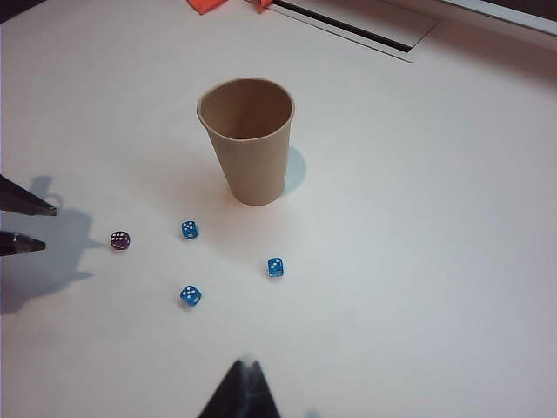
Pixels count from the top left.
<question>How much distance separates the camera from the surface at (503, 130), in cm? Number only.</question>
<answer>41</answer>
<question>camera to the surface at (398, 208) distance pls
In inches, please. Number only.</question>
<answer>14</answer>
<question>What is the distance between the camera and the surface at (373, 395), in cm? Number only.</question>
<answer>27</answer>
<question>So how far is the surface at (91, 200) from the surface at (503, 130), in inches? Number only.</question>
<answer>16</answer>
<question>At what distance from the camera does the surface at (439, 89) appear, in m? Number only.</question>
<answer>0.45</answer>
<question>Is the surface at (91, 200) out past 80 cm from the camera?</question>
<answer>no</answer>
